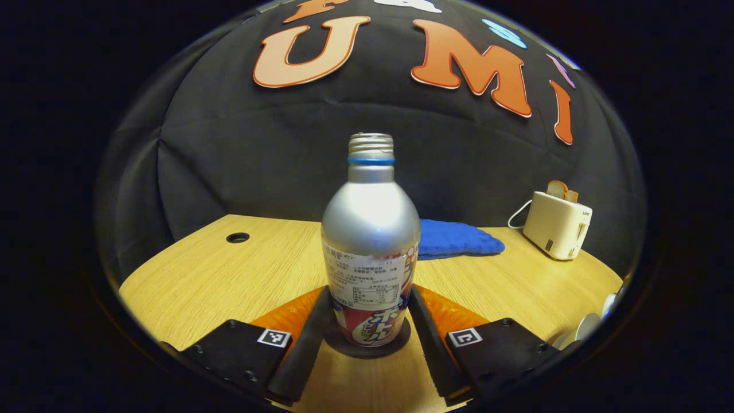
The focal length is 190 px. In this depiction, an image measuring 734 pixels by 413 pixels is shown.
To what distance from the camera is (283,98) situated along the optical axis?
257mm

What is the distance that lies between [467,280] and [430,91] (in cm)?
36.0

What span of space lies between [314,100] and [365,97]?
9.1 centimetres

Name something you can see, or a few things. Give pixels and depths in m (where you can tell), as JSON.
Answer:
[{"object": "desk", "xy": [241, 269], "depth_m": 0.202}, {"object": "coaster", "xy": [367, 352]}]

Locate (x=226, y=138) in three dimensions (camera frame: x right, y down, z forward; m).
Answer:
(-0.299, -0.172, 0.279)

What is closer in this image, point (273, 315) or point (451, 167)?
point (273, 315)

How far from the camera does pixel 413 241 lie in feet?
0.302

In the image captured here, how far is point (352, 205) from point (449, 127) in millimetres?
304

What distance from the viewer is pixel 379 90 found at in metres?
0.255

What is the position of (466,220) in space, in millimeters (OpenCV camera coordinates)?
(240, 30, 393)

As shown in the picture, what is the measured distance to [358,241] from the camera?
8.3 cm

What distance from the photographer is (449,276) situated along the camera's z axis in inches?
9.00

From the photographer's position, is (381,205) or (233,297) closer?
(381,205)

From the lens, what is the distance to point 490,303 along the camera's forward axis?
164mm

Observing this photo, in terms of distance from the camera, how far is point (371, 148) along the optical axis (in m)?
0.084

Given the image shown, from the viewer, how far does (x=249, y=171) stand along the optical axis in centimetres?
31.9

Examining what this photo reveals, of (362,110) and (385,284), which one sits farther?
(362,110)

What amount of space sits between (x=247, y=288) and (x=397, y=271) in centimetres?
19.3
